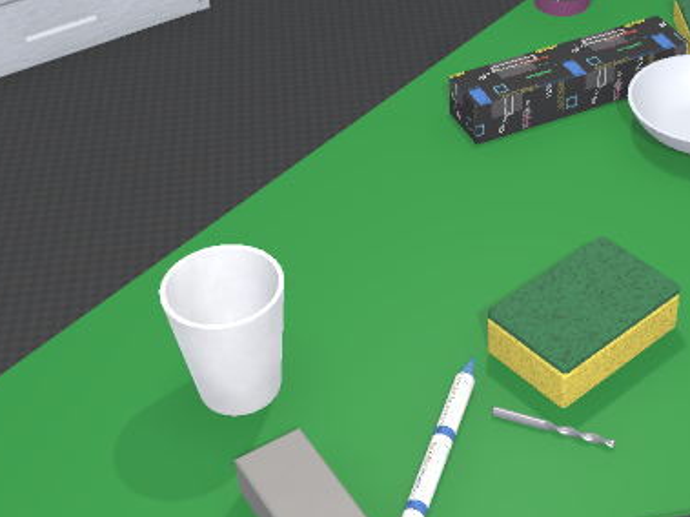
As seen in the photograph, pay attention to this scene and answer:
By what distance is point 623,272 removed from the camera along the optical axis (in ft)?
2.614

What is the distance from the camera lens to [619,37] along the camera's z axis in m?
0.996

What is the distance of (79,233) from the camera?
219.1cm

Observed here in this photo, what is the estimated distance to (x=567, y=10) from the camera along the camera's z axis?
1088 mm

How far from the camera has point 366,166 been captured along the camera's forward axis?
95.5cm

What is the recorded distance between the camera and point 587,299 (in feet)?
2.563

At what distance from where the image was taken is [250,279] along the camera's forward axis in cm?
78.0

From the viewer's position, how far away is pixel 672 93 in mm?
979

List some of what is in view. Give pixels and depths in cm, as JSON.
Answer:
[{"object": "cup", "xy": [233, 352], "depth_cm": 73.7}]
